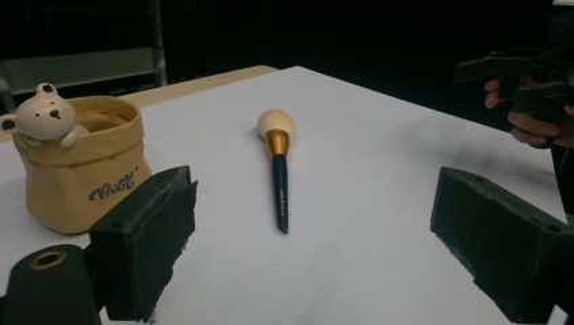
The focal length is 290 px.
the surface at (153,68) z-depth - 180 cm.
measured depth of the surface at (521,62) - 33 cm.
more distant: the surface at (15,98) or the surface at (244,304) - The surface at (15,98).
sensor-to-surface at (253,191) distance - 29 cm.
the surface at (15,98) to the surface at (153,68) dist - 68 cm.
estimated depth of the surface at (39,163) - 18 cm.
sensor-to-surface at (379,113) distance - 51 cm.
